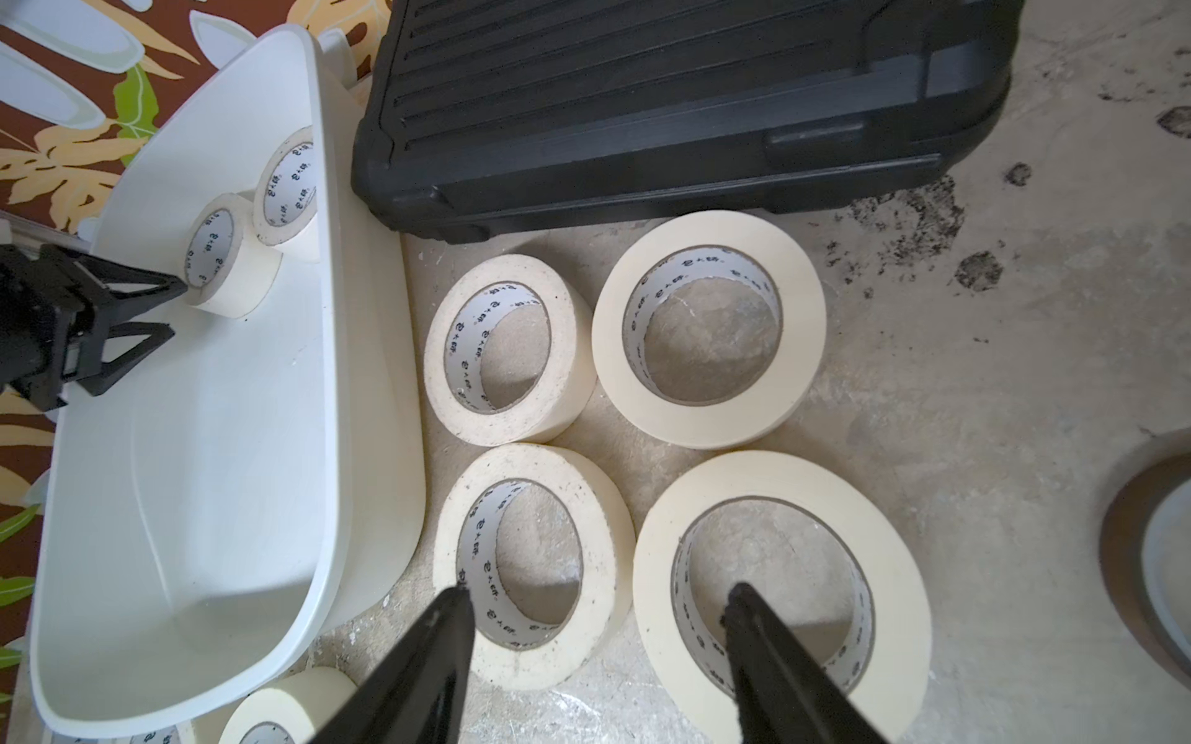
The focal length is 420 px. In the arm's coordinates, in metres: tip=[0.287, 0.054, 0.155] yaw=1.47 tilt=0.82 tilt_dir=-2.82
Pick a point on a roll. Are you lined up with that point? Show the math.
Roll: pixel (527, 655)
Spot straight below the gripper: (702, 543)
Offset right in the image ≈ -0.085 m
Offset up in the image ≈ -0.052 m
Image right, in the arm's axes = (cos(yaw), sin(yaw)) = (cos(1.47), sin(1.47)) = (0.101, 0.995)
Image up, in the arm's axes = (-sin(yaw), cos(yaw)) = (-0.995, 0.101)
Move = offset right * image right + offset up * image up = -0.085 * (0.101, 0.995) + (-0.052) * (-0.995, 0.101) = (0.043, -0.090) m
Goal = tip + move = (0.287, 0.054) + (0.043, -0.090) = (0.330, -0.036) m
Distance to move = sqrt(0.043^2 + (-0.090)^2) = 0.100 m
Lined up (within 0.02 m)? 0.100 >= 0.02, so no
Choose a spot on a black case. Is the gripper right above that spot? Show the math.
Black case: pixel (552, 112)
Spot straight below the gripper: (702, 543)
Offset right in the image ≈ -0.055 m
Offset up in the image ≈ 0.210 m
Image right, in the arm's axes = (cos(yaw), sin(yaw)) = (cos(1.47), sin(1.47)) = (0.101, 0.995)
Image up, in the arm's axes = (-sin(yaw), cos(yaw)) = (-0.995, 0.101)
Move = offset right * image right + offset up * image up = -0.055 * (0.101, 0.995) + 0.210 * (-0.995, 0.101) = (-0.215, -0.034) m
Goal = tip + move = (0.287, 0.054) + (-0.215, -0.034) = (0.072, 0.020) m
Distance to move = sqrt((-0.215)^2 + (-0.034)^2) = 0.218 m
Lined up (within 0.02 m)? 0.218 >= 0.02, so no
